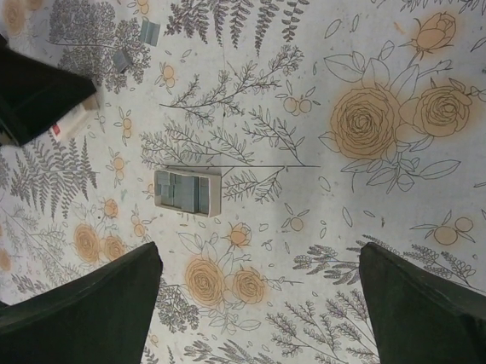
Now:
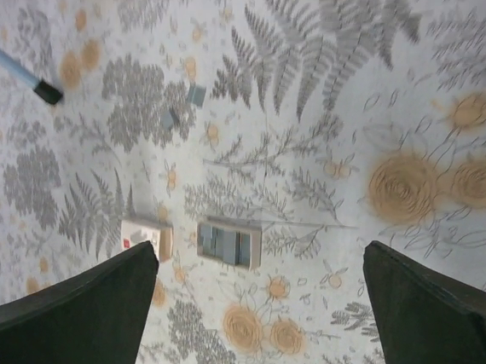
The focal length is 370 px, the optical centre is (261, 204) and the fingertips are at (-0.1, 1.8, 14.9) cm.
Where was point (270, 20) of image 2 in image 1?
out of view
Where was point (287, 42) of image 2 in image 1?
out of view
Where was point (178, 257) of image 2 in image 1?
[137, 211]
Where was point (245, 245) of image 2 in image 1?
[204, 191]
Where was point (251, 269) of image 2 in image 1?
[210, 218]
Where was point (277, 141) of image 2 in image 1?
[235, 78]
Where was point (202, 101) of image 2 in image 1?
[156, 39]
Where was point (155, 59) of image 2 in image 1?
out of view
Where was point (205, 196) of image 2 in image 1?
[162, 143]
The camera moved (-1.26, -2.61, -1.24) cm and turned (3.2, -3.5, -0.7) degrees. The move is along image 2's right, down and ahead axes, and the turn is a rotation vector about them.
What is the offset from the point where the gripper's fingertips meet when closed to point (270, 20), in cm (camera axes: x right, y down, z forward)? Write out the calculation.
In image 1: out of view, so can't triangulate
Estimated depth: about 25.9 cm
Right of the camera = (x - centre x) * depth / focal length = (270 - 261) * 25.9 / 370 = 0.6 cm
Down from the camera = (y - centre y) * depth / focal length = (20 - 204) * 25.9 / 370 = -12.9 cm
From the fingertips = (right, down, depth) - fingertips = (0.6, -12.9, 25.9) - (-0.1, 1.8, 14.9) = (0.7, -14.7, 11.0) cm
Between the fingers? no
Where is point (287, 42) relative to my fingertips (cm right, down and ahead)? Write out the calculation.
In image 1: out of view, so can't triangulate
Estimated depth: about 25.4 cm
Right of the camera = (x - centre x) * depth / focal length = (287 - 261) * 25.4 / 370 = 1.8 cm
Down from the camera = (y - centre y) * depth / focal length = (42 - 204) * 25.4 / 370 = -11.1 cm
From the fingertips = (right, down, depth) - fingertips = (1.8, -11.1, 25.4) - (-0.1, 1.8, 14.9) = (1.9, -12.9, 10.5) cm
Between the fingers? no
